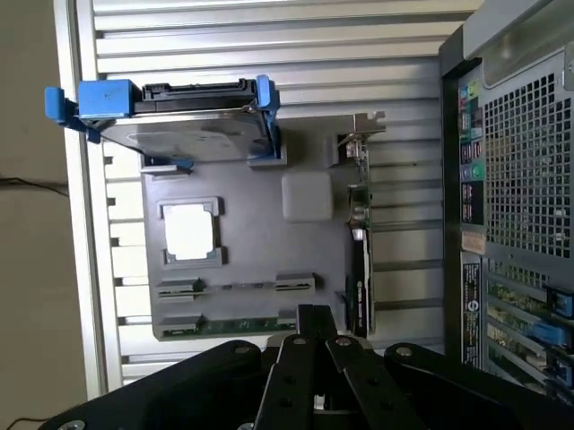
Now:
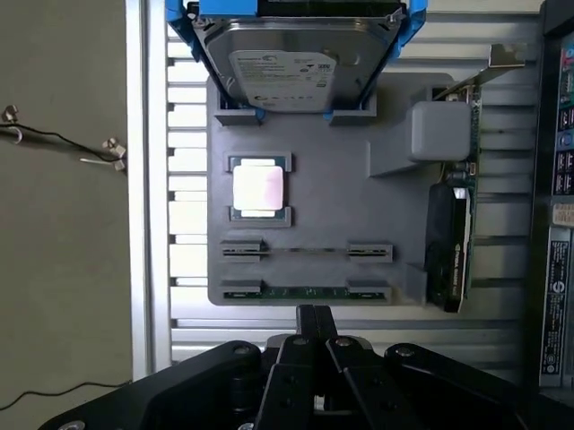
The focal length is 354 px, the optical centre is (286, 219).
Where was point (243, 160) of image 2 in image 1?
[173, 208]
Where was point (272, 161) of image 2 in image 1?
[200, 207]
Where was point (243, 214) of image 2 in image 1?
[177, 257]
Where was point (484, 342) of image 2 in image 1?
hidden
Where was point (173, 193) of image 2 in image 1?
[117, 239]
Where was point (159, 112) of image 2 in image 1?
[97, 166]
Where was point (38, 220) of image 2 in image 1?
[20, 248]
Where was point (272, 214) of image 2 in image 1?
[203, 256]
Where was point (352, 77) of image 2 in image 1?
[248, 140]
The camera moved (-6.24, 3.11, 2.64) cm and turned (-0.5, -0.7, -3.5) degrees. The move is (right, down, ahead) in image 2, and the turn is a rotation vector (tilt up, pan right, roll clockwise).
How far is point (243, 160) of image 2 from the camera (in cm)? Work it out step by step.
Same point in image 1: (173, 208)
Lens distortion: small
With the camera's turn undone = (173, 208) rotated by (0.5, 0.7, 3.5) degrees = (179, 198)
Parallax in x = 179 − 243 = -64 px
Pixels from centre = 179 − 286 = -107 px
Depth = (focal length × move right − pixels from centre × move ahead) ÷ parallax = (354 × (-6.24) − (-107) × 2.64) ÷ (-64) = (-2208.96 − (-282.48)) ÷ (-64) = -1926.48 ÷ (-64) = 30.1 cm
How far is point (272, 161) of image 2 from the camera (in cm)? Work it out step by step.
Same point in image 1: (200, 207)
Lens distortion: small
With the camera's turn undone = (200, 207) rotated by (0.5, 0.7, 3.5) degrees = (206, 199)
Parallax in x = 206 − 272 = -66 px
Pixels from centre = 206 − 286 = -80 px
Depth = (focal length × move right − pixels from centre × move ahead) ÷ parallax = (354 × (-6.24) − (-80) × 2.64) ÷ (-66) = (-2208.96 − (-211.2)) ÷ (-66) = -1997.76 ÷ (-66) = 30.3 cm
